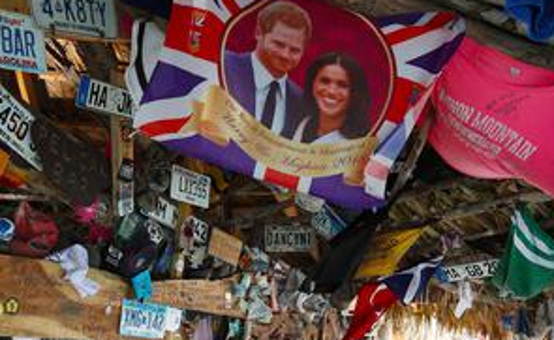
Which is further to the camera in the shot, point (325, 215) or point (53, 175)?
point (325, 215)

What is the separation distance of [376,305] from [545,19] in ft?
22.4

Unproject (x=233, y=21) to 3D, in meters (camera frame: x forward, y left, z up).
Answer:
(3.05, 0.21, 0.68)

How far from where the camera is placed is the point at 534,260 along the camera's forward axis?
628 centimetres

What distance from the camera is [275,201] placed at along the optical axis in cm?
742

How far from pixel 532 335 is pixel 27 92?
317 inches

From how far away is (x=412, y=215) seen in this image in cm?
725

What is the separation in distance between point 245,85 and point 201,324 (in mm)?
5639

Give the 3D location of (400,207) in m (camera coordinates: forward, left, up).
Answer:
(7.06, -1.36, -0.44)

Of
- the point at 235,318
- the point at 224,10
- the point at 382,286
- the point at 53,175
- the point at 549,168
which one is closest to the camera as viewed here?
the point at 224,10

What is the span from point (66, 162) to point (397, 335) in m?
12.5

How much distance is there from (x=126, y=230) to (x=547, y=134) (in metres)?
3.17

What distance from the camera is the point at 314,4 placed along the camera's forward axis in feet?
10.4

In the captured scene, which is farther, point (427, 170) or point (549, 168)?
point (427, 170)

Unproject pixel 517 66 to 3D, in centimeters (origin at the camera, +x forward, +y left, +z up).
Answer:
(337, -121, 51)

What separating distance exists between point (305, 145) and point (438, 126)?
939 millimetres

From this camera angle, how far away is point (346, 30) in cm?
320

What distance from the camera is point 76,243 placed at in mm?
4858

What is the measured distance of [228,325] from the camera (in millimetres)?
6855

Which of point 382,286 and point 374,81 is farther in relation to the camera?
point 382,286

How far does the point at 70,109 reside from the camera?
5665 millimetres

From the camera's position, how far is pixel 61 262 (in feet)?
15.2

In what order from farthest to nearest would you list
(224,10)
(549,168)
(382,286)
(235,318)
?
(382,286) > (235,318) > (549,168) > (224,10)
